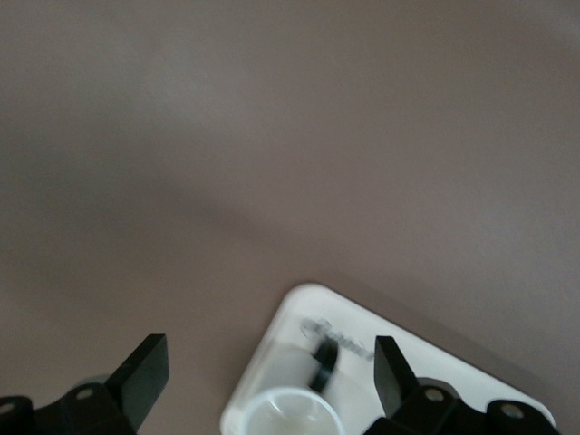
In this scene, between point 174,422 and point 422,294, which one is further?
point 174,422

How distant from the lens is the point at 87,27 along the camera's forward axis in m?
0.39

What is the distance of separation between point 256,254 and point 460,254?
0.701 feet

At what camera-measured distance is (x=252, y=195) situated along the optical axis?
14.93 inches

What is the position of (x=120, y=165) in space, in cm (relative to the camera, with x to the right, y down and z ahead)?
(-19.4, -6.3, 39.5)

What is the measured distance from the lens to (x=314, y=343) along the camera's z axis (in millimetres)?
381

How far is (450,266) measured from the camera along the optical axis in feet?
1.18

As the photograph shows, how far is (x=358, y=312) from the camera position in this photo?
372 mm

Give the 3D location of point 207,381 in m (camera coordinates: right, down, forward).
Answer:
(-0.099, 0.185, 0.404)

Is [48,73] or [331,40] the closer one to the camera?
[331,40]

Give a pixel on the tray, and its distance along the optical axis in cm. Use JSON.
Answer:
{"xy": [435, 362], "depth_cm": 36.6}

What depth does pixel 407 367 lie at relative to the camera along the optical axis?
0.12 m

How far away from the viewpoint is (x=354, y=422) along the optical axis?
38.2cm

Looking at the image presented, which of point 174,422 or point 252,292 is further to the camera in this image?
point 174,422

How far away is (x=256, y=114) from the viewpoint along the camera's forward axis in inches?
14.62

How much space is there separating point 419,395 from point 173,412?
1.298 feet

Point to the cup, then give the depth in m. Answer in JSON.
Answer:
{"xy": [290, 413], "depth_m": 0.389}

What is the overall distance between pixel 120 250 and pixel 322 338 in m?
0.25

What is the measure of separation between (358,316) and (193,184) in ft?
0.75
